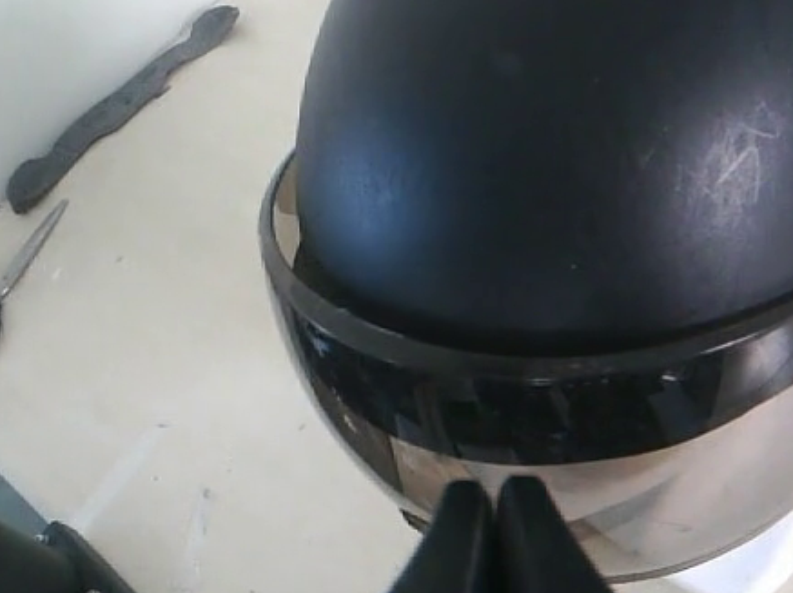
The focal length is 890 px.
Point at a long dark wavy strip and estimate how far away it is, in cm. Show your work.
Location: (118, 87)
Edges: (10, 200), (231, 7)
Apparent size = sqrt((231 - 10)^2 + (200 - 7)^2) = 293 px
Real size: about 29.9 cm
Depth = focal length * real size / apparent size = 890 * 29.9 / 293 = 90.8 cm
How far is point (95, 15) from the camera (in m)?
0.898
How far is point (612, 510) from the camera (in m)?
0.253
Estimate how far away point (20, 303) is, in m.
0.807
